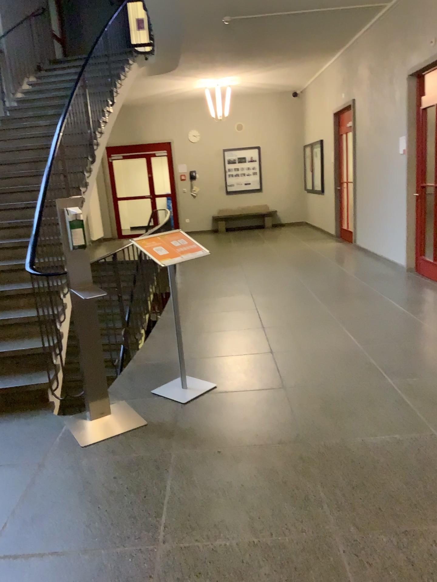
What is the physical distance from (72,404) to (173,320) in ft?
5.94

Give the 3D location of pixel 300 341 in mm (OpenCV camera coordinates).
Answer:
(700, 477, 4094)

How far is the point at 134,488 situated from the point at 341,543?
95 cm

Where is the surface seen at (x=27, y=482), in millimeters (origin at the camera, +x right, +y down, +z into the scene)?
(-933, 969, 2379)

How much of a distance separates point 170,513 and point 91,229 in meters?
1.54

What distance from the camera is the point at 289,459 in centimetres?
240

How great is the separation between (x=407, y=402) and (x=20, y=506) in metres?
2.15

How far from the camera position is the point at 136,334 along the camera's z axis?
4070 millimetres

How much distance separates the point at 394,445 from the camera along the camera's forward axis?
2441mm

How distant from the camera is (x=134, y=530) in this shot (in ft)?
6.53

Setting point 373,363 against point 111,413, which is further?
point 373,363

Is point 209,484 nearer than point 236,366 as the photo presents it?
Yes

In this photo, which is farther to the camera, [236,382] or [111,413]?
[236,382]

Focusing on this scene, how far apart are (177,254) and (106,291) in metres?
1.13

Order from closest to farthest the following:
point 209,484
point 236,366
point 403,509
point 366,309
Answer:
point 403,509 < point 209,484 < point 236,366 < point 366,309

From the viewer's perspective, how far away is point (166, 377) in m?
3.53

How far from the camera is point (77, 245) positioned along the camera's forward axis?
9.13ft

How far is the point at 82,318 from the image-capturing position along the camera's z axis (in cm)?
279

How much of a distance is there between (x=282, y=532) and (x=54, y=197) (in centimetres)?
299

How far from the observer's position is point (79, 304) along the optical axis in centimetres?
273

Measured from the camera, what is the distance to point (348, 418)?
2.75m

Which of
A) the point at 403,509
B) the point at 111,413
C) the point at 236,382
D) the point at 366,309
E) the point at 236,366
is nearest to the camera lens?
the point at 403,509

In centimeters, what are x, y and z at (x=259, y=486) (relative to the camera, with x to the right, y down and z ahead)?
(19, 92, 220)
